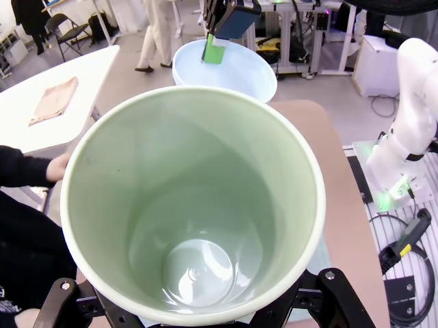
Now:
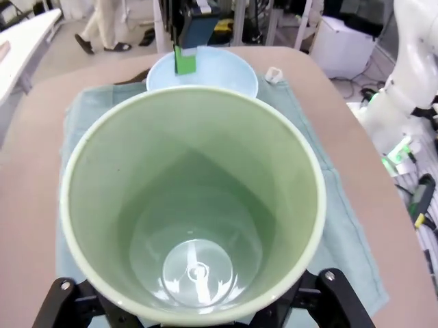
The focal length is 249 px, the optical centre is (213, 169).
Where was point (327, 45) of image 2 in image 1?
[369, 64]
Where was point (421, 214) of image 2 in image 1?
[408, 244]
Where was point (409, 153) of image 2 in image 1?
[409, 189]
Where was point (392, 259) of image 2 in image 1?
[351, 278]
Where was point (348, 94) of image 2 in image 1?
[389, 112]
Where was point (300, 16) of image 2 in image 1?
[345, 33]
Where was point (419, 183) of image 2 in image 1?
[417, 216]
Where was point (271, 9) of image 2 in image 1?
[314, 30]
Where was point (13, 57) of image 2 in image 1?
[83, 93]
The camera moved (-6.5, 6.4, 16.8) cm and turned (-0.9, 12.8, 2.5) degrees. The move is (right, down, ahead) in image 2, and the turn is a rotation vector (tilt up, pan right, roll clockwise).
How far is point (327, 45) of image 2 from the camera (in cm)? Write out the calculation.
Same point in image 1: (369, 64)
Lens distortion: too large to triangulate
Depth by eye ≈ 161.5 cm
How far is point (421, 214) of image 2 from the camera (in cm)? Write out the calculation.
Same point in image 1: (408, 244)
Lens distortion: too large to triangulate
Depth by eye ≈ 38.8 cm
